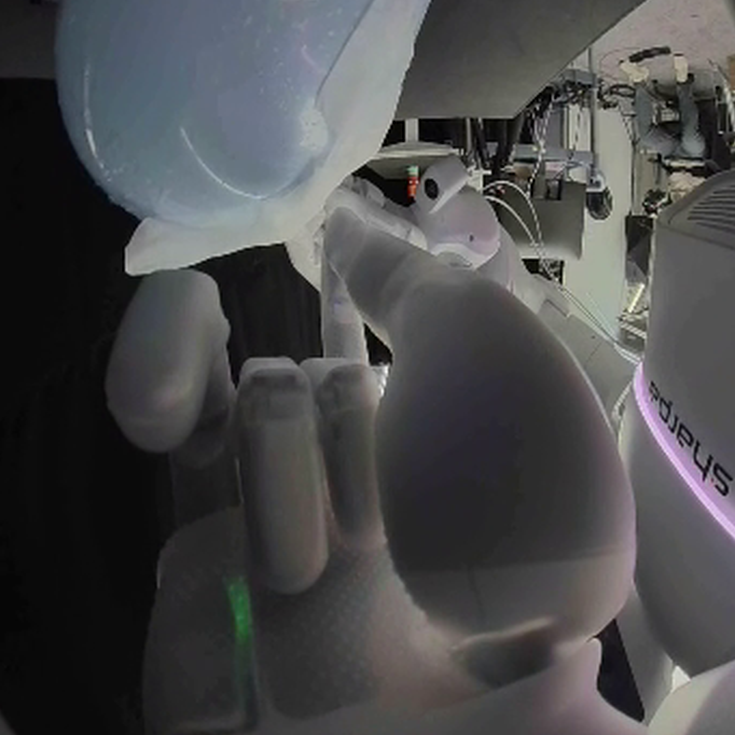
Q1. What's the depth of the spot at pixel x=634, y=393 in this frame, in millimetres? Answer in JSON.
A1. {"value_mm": 197}

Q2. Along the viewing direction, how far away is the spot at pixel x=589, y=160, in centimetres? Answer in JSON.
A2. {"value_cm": 92.9}

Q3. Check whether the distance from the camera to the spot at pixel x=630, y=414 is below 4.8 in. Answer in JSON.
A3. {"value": false}

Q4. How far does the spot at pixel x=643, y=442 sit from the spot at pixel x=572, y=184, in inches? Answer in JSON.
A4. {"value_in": 55.2}

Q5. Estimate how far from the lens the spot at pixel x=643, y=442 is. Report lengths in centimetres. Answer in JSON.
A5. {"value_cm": 17.6}

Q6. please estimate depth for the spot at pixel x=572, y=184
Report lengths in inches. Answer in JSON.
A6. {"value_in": 42.1}

